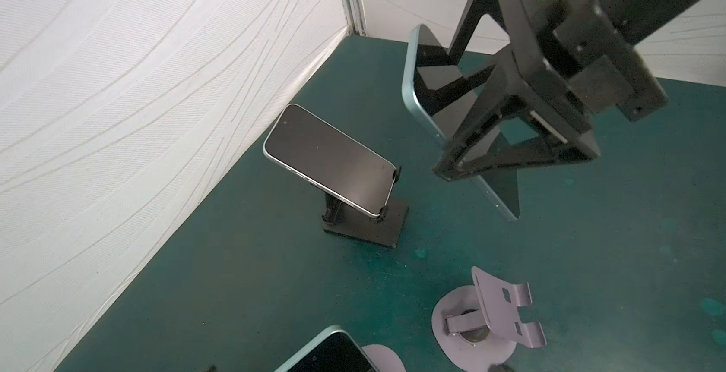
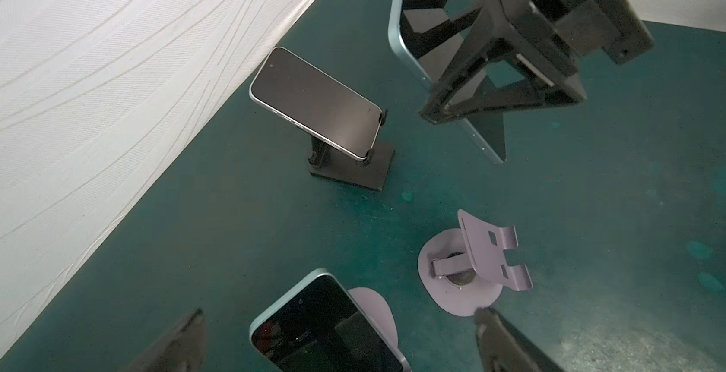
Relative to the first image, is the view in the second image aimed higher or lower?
lower
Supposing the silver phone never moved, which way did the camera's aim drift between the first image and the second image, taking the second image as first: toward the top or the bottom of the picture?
the top
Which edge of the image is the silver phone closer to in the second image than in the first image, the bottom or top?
top
